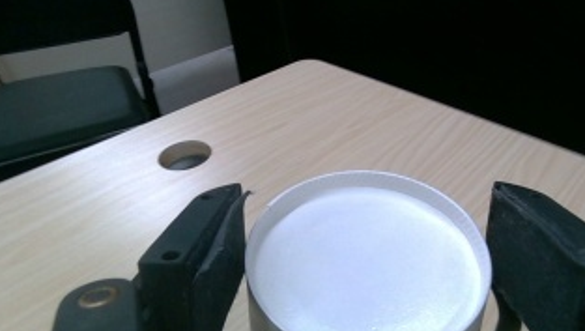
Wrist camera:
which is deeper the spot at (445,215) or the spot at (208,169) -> the spot at (208,169)
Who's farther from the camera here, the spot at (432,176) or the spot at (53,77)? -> the spot at (53,77)
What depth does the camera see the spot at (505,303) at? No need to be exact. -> about 88 mm
